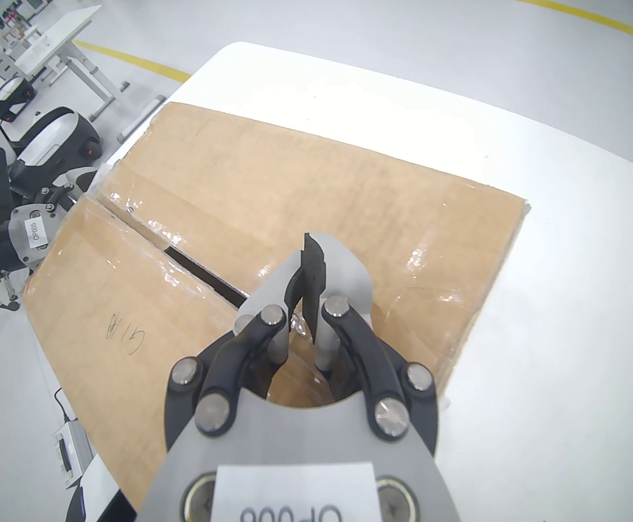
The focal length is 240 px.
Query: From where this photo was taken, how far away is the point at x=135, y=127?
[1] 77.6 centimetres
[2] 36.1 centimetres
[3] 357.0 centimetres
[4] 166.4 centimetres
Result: 4
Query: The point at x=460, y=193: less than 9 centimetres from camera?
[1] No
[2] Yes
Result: 1
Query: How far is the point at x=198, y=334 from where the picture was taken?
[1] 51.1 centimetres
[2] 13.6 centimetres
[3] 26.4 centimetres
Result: 2
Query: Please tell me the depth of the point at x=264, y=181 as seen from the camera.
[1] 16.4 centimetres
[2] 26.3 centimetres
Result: 1
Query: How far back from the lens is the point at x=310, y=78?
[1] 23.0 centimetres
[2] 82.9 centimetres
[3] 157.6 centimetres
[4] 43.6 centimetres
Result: 4
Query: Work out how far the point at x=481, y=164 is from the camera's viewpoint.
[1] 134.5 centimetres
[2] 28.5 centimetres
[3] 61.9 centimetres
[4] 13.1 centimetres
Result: 2
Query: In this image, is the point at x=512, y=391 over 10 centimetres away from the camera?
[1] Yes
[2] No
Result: 1
